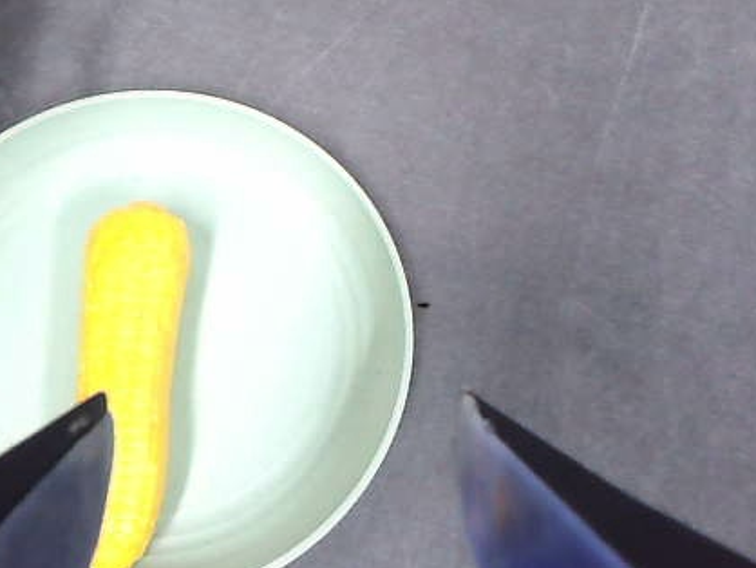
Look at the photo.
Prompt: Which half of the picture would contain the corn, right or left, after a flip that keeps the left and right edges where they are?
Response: left

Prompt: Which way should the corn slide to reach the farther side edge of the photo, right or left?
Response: right

